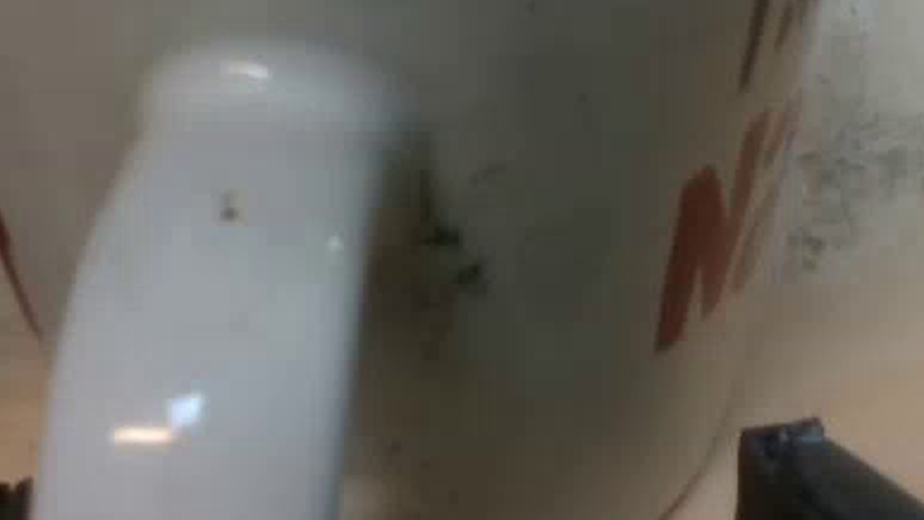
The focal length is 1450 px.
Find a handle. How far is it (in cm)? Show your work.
Position in the image: (196, 409)
Opposite edges: (51, 396), (342, 437)
Size in pixels = sqrt((342 - 51)^2 + (437 - 396)^2) = 294 px
True size: about 1.6 cm
Distance from the camera = focal length * true size / size in pixels = 1450 * 1.6 / 294 = 7.9 cm
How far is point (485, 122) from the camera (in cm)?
9.7
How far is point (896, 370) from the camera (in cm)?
17.5
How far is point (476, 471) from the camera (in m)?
0.127
